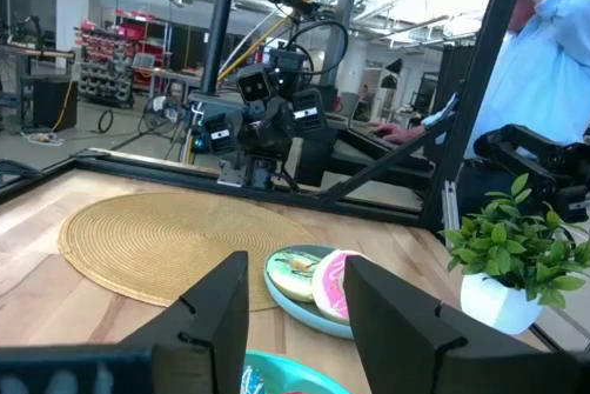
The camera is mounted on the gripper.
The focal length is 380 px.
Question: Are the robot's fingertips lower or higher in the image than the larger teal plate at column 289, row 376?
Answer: higher

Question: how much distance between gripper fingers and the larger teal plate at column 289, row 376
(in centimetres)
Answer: around 21.7 centimetres

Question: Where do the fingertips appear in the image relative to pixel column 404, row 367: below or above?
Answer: above

